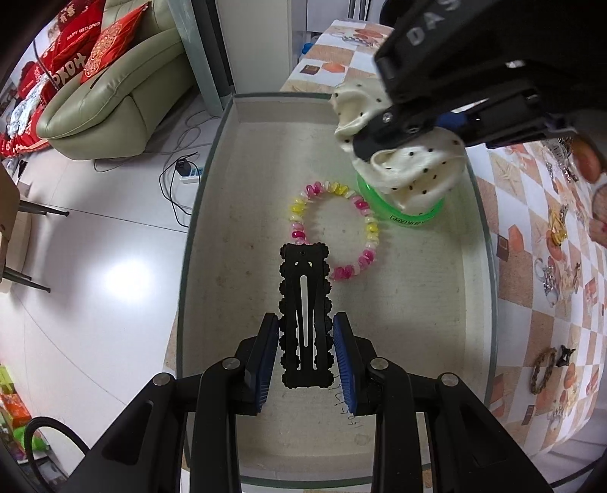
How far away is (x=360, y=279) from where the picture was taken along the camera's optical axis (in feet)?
0.520

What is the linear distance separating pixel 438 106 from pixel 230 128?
16.7 cm

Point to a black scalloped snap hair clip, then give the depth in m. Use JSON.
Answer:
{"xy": [304, 315], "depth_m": 0.125}

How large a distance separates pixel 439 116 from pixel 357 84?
51mm

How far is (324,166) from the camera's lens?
18.3cm

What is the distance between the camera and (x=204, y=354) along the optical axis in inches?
5.61

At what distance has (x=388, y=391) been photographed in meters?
0.061

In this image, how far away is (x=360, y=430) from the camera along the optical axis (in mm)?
132

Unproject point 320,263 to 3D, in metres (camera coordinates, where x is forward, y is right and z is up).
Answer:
(0.128, 0.008, -0.002)

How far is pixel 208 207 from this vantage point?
0.503 feet

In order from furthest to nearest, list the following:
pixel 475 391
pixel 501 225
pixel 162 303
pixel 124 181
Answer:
pixel 124 181, pixel 162 303, pixel 501 225, pixel 475 391

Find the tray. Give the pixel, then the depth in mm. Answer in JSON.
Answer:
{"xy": [213, 159], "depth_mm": 148}

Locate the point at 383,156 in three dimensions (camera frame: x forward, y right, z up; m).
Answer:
(0.112, 0.041, 0.055)

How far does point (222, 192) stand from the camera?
174mm

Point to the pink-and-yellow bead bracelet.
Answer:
[336, 231]

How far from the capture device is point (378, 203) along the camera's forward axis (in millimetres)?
165

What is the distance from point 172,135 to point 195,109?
7.51 inches

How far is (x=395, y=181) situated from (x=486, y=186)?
173 mm

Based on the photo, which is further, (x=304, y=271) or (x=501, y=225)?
(x=501, y=225)

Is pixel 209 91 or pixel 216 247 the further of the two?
pixel 209 91
